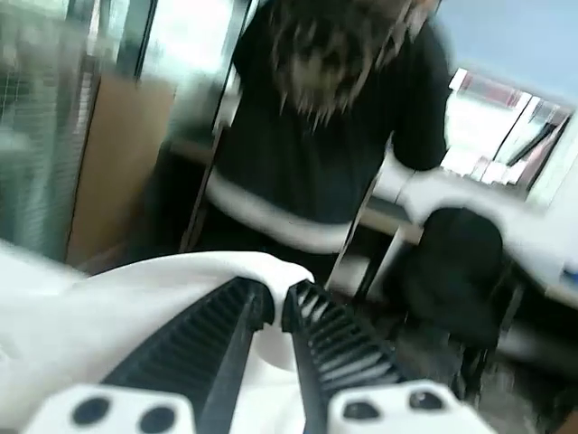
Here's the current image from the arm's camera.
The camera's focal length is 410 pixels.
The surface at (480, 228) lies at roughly 1.95 m from the camera.
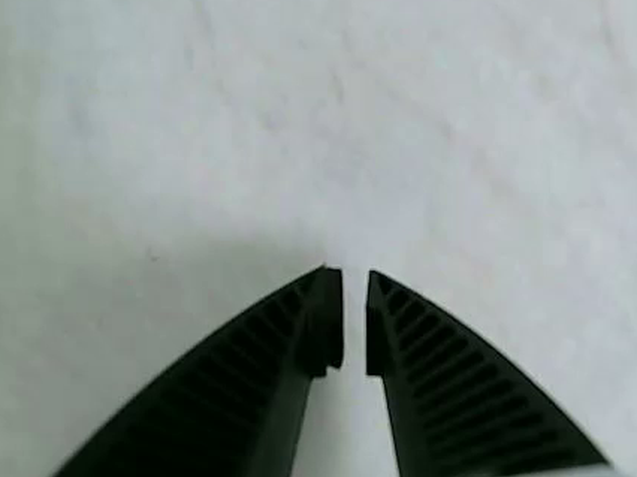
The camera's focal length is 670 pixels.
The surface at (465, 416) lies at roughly 0.09 m from the camera.
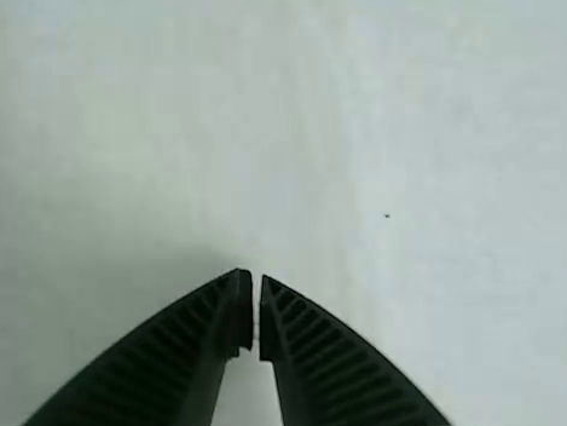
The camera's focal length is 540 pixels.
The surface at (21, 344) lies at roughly 0.13 m from the camera.
